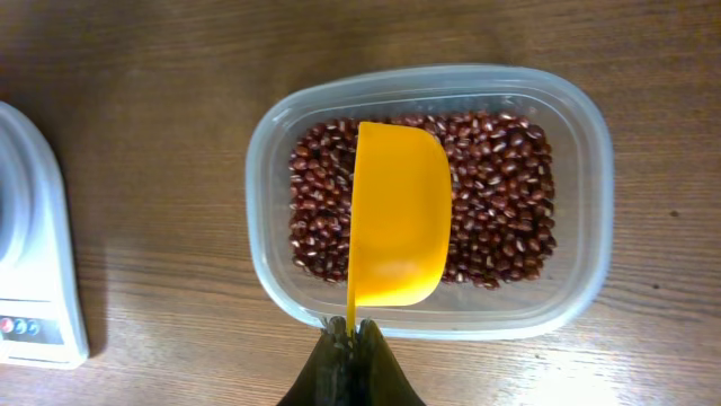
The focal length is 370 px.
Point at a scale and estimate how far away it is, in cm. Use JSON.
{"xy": [43, 342], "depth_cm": 29.5}
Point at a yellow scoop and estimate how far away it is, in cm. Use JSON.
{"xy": [401, 178], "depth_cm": 10.8}
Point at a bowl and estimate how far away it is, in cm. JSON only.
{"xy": [516, 311], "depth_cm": 16.4}
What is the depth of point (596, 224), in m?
0.145
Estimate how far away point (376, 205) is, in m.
0.105
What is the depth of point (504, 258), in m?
0.189
